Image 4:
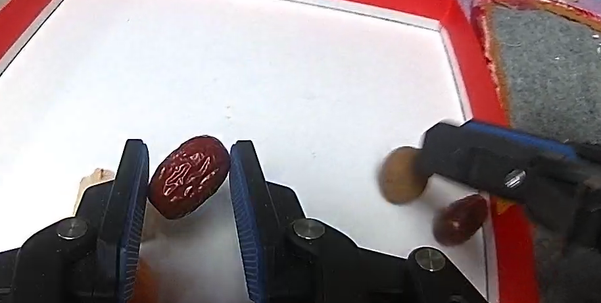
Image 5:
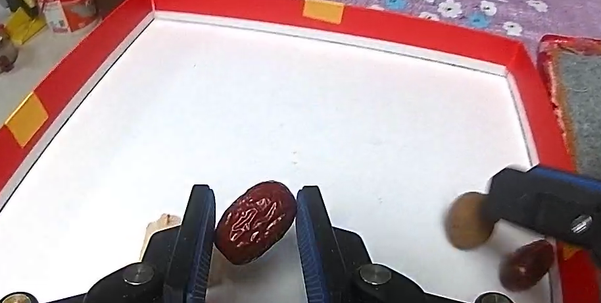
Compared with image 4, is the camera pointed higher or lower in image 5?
Higher.
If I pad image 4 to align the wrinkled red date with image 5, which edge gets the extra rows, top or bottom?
Top.
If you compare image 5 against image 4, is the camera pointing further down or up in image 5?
Up.
